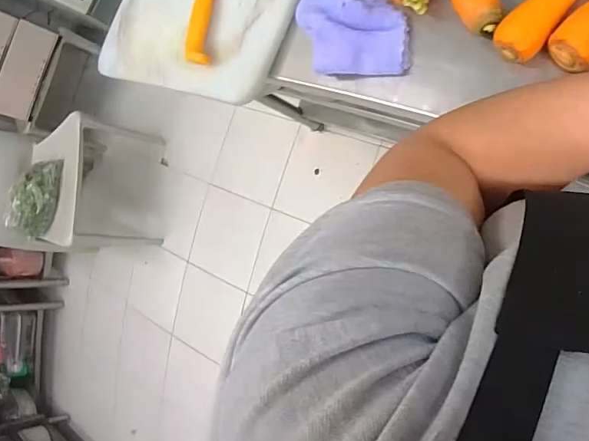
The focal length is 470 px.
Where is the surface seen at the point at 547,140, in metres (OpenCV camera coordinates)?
(0.166, -0.056, 0.280)

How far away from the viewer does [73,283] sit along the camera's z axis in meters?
2.221

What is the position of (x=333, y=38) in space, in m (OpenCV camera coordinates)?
(0.035, -0.209, 0.519)

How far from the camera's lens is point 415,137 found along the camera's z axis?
316 mm

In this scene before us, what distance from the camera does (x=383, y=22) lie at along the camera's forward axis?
0.497 m

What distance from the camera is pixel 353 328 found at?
0.549 feet

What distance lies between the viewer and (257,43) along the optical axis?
1.953ft

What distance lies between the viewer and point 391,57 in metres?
0.503

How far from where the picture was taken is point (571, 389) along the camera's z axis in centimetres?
14.2

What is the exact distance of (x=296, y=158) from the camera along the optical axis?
1537mm

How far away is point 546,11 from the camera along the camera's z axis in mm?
404
